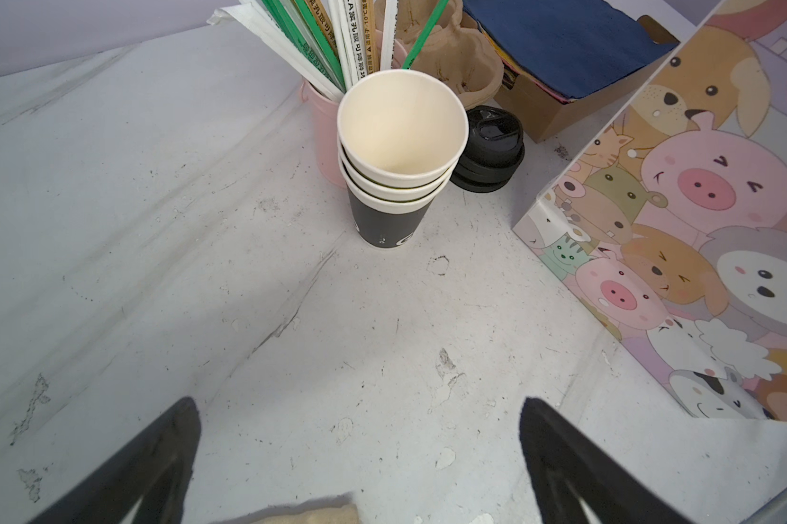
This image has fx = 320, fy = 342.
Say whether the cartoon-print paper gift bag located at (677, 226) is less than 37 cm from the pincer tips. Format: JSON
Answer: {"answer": true}
